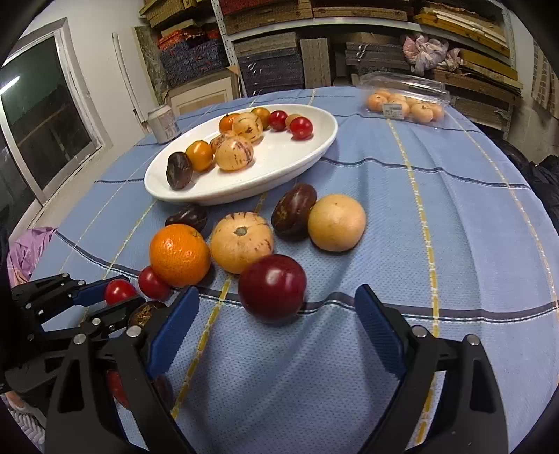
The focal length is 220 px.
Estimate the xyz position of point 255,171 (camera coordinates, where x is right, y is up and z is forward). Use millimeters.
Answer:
(-22, 64, 230)

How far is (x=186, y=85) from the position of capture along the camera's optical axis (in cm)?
116.0

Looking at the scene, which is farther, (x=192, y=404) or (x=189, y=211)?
(x=189, y=211)

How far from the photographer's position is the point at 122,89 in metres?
0.938

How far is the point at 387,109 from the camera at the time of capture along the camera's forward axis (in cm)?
29.5

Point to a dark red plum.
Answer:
(273, 288)

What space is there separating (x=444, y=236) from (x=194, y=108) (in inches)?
61.37

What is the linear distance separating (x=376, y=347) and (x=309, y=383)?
1.76 inches

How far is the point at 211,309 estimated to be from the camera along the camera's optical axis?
14.0 centimetres

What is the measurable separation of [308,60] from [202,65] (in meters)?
0.746

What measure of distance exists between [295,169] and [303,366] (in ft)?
0.486

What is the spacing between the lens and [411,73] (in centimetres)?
79.0

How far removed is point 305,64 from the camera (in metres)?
1.000

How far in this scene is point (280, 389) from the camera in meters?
0.096

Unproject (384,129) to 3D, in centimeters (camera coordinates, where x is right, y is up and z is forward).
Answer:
(16.8, 15.6, 27.5)

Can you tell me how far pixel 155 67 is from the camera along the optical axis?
1.092 meters

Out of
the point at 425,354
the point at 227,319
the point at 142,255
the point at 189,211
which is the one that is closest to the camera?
the point at 425,354

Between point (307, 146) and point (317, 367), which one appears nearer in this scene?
point (317, 367)
